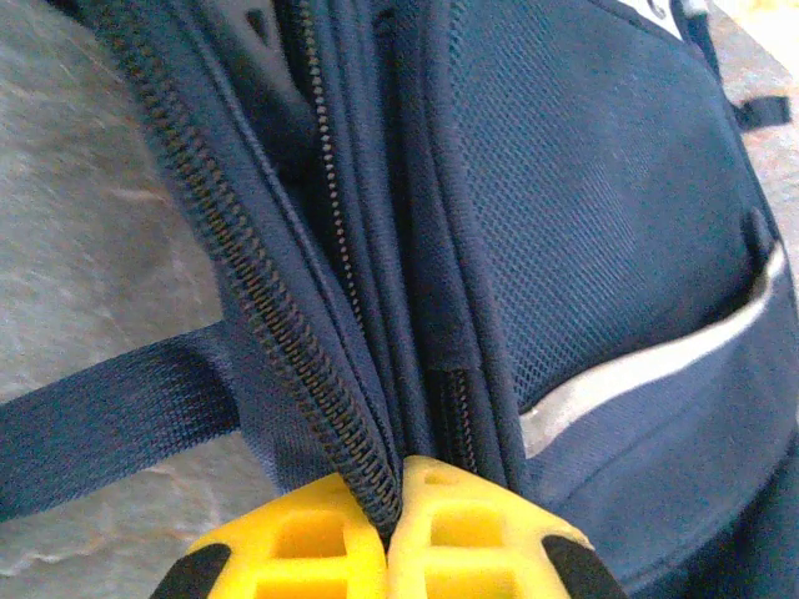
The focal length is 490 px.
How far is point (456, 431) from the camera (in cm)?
9.8
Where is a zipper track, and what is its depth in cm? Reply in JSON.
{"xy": [297, 358], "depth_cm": 6.8}
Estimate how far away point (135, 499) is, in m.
0.13
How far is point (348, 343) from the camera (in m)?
0.08
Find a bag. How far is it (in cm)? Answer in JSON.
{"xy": [583, 355], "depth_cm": 14.6}
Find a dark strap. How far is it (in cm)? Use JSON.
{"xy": [104, 423], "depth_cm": 12.5}
